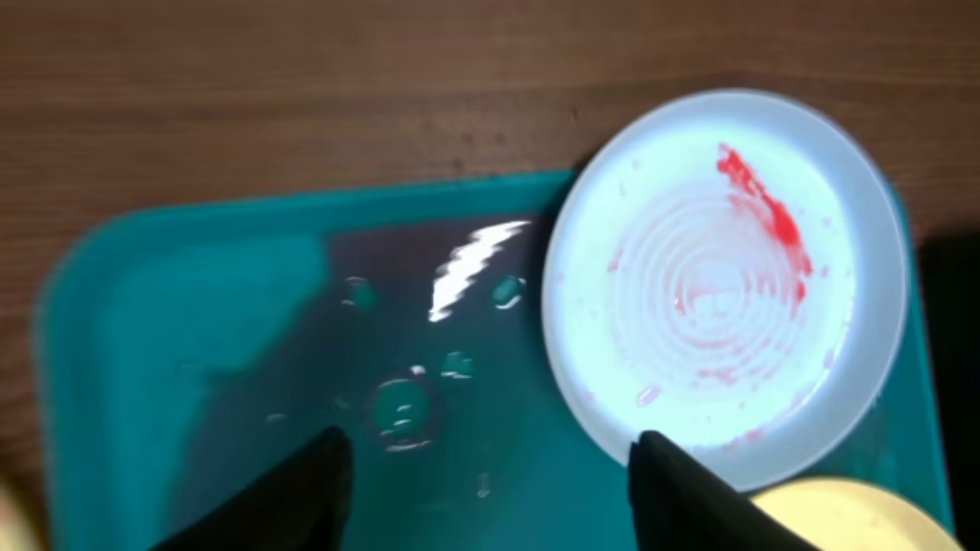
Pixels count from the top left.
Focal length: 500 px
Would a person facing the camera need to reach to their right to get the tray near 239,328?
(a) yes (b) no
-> a
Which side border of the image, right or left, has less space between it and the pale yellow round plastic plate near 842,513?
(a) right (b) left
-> a
